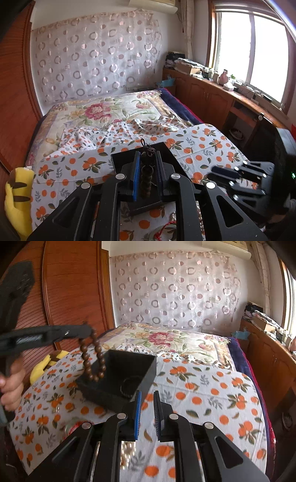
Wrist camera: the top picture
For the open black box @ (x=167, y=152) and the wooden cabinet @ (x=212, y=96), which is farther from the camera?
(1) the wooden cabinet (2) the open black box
1
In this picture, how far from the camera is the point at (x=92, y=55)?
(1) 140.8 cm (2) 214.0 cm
1
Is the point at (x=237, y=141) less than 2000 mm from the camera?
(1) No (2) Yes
2
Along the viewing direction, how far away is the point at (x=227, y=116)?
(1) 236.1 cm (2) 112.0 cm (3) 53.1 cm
2
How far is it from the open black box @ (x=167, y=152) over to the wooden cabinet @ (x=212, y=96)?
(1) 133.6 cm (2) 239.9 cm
1
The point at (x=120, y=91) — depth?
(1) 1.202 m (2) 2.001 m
2
